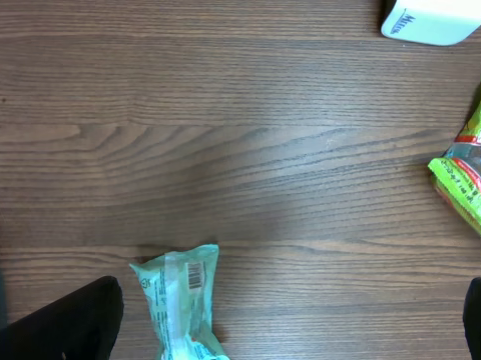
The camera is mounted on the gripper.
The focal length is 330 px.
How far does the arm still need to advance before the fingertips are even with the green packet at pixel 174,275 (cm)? About 16.6cm
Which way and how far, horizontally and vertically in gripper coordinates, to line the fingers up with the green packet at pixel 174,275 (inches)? 4.3in left; 5.7in down
